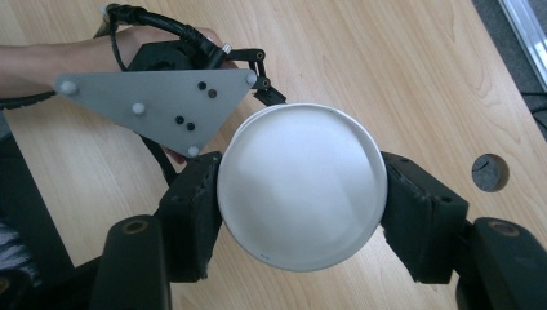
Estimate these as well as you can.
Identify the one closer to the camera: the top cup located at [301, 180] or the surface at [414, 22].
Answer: The top cup located at [301, 180]
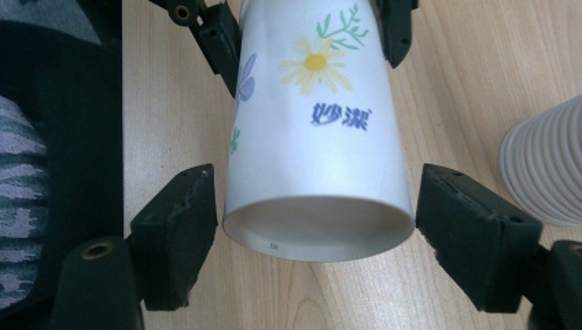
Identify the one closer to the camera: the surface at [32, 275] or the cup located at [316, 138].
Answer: The cup located at [316, 138]
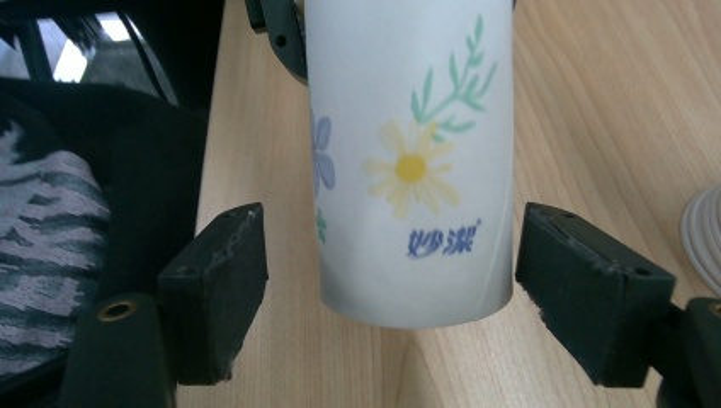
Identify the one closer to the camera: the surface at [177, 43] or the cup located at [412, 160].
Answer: The cup located at [412, 160]
